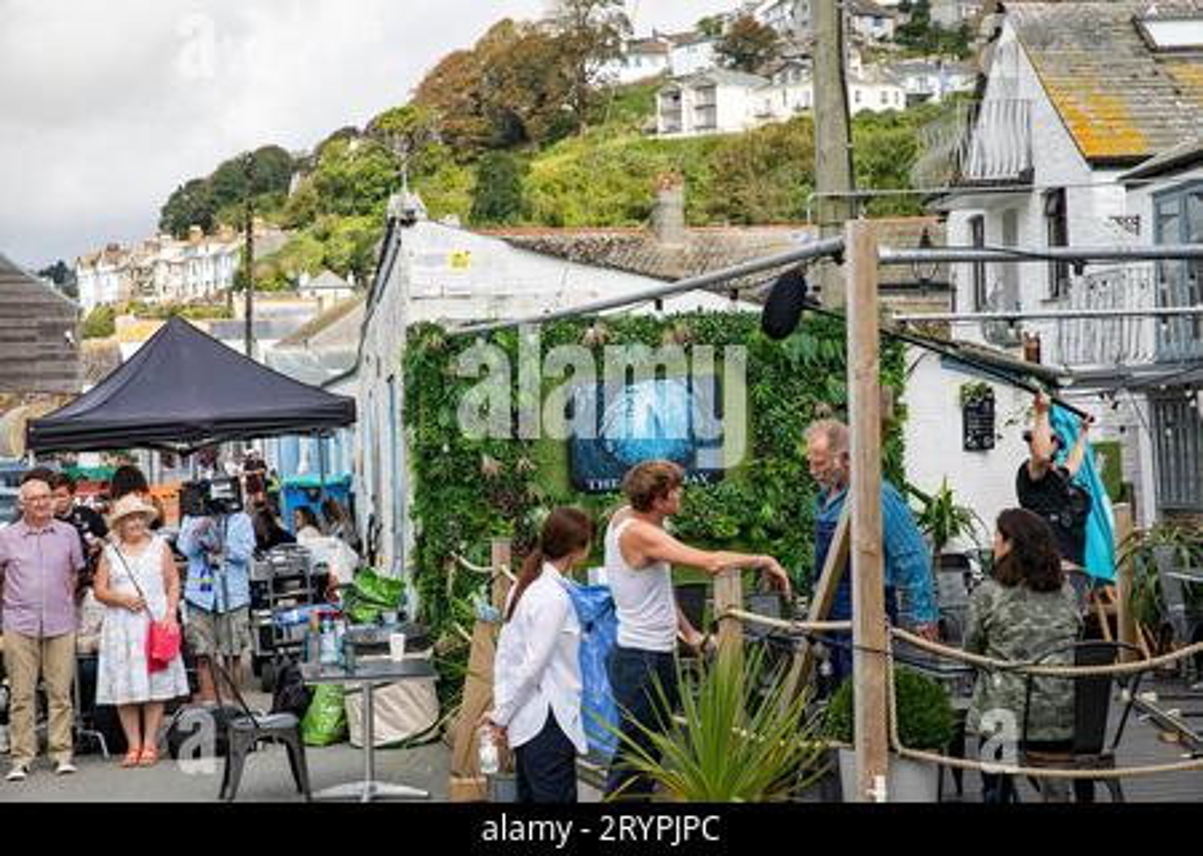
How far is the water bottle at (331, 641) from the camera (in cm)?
1128.1
